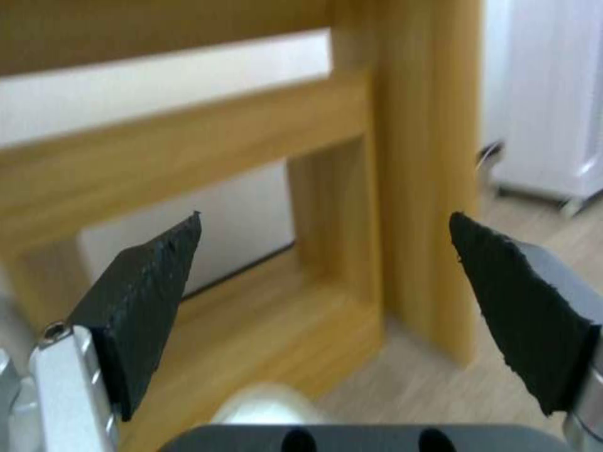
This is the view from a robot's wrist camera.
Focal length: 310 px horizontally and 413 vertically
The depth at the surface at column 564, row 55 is 0.916 meters.
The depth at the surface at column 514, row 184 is 1.153 meters.
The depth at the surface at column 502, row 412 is 0.570 meters.
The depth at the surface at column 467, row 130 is 0.507 meters.
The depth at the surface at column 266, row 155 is 0.480 meters.
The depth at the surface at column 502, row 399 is 0.591 meters.
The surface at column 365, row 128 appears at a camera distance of 0.581 meters.
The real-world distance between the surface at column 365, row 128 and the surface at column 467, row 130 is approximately 0.173 meters.
